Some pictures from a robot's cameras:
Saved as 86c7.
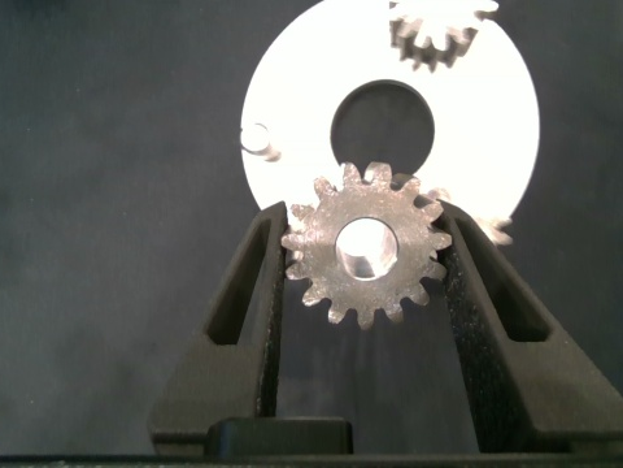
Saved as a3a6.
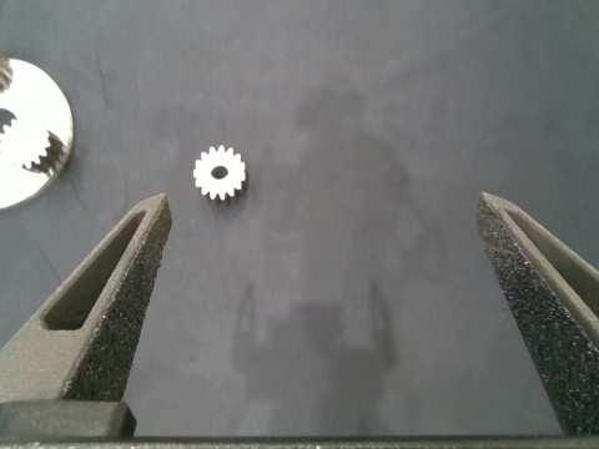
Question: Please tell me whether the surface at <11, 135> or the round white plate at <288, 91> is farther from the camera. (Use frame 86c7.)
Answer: The surface at <11, 135>.

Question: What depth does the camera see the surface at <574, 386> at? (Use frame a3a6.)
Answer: I'd say 8.2 cm.

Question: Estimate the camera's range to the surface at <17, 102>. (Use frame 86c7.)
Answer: It's 24.5 cm away.

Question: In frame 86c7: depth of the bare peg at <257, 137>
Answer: About 19.3 cm from the camera.

